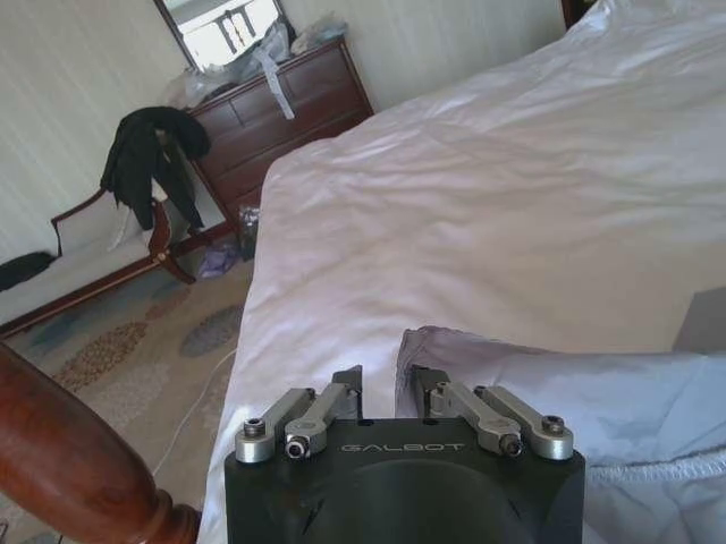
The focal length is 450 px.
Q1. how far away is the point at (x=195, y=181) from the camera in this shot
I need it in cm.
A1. 293.4

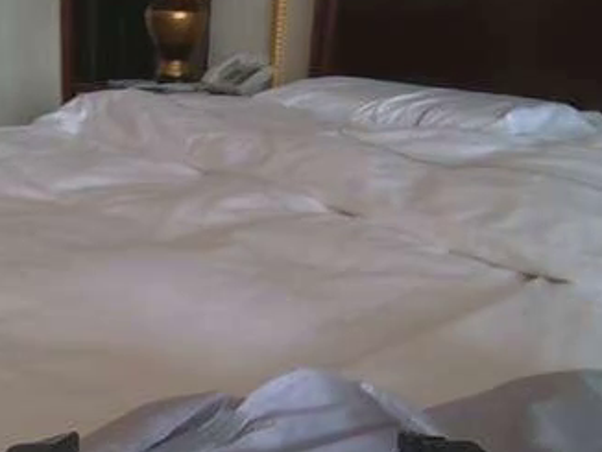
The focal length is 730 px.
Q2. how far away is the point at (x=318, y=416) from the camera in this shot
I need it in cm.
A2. 37.9

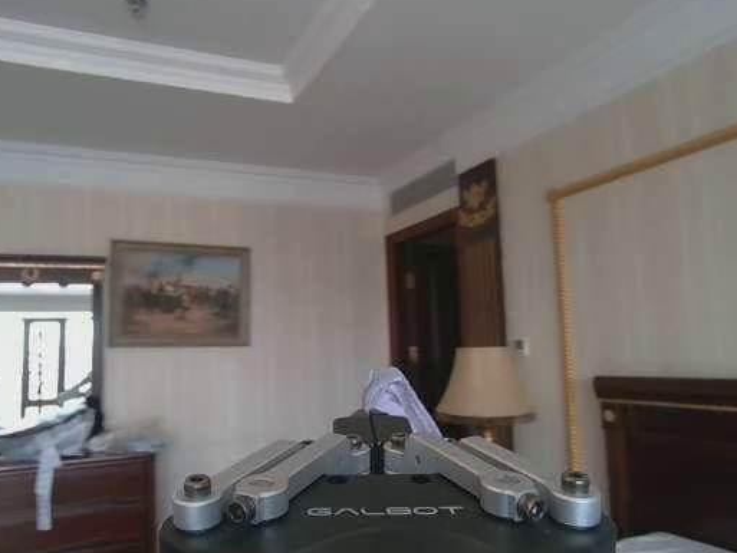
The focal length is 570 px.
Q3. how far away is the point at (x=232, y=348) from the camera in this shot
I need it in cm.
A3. 338.1

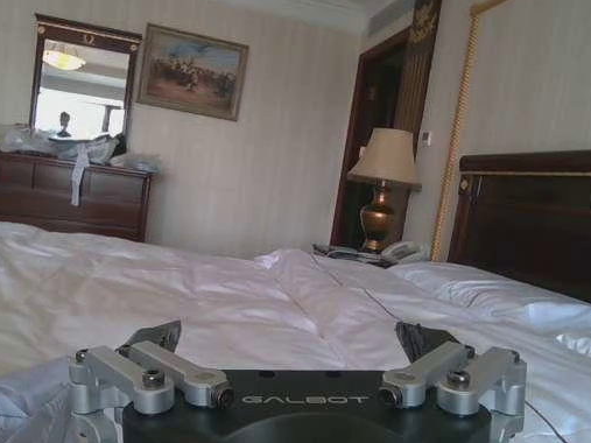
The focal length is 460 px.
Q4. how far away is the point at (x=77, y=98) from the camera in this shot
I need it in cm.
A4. 334.6

